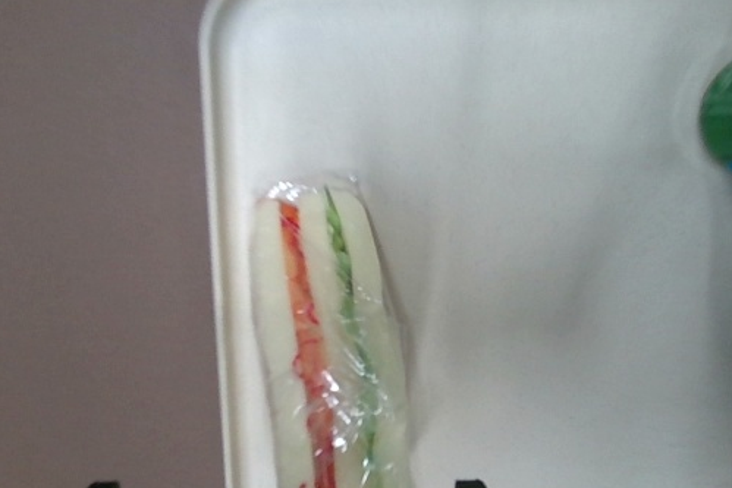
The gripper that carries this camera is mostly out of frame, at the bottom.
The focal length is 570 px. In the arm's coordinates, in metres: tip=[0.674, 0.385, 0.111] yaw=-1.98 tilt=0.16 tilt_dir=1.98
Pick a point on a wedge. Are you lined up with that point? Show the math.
Wedge: pixel (330, 381)
Going straight down, the gripper lands at: (330, 366)
Error right in the image ≈ 0.000 m
Error up in the image ≈ -0.005 m
Image right, in the arm's axes = (cos(yaw), sin(yaw)) = (cos(-1.98), sin(-1.98)) = (-0.398, -0.917)
Image up, in the arm's axes = (-sin(yaw), cos(yaw)) = (0.917, -0.398)
Move = error right · image right + error up · image up = 0.000 · (-0.398, -0.917) + (-0.005) · (0.917, -0.398) = (-0.005, 0.002) m
Goal = tip + move = (0.674, 0.385) + (-0.005, 0.002) = (0.669, 0.387) m
Length of the move = √((-0.005)² + 0.002²) = 0.005 m
Lined up (within 0.02 m)? 0.005 < 0.02, so yes
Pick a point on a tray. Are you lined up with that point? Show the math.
Tray: pixel (558, 159)
Going straight down, the gripper lands at: (330, 366)
Error right in the image ≈ 0.096 m
Error up in the image ≈ 0.084 m
Image right, in the arm's axes = (cos(yaw), sin(yaw)) = (cos(-1.98), sin(-1.98)) = (-0.398, -0.917)
Image up, in the arm's axes = (-sin(yaw), cos(yaw)) = (0.917, -0.398)
Move = error right · image right + error up · image up = 0.096 · (-0.398, -0.917) + 0.084 · (0.917, -0.398) = (0.039, -0.121) m
Goal = tip + move = (0.674, 0.385) + (0.039, -0.121) = (0.713, 0.264) m
Length of the move = √(0.039² + (-0.121)²) = 0.127 m
Lined up (within 0.02 m)? 0.127 ≥ 0.02, so no
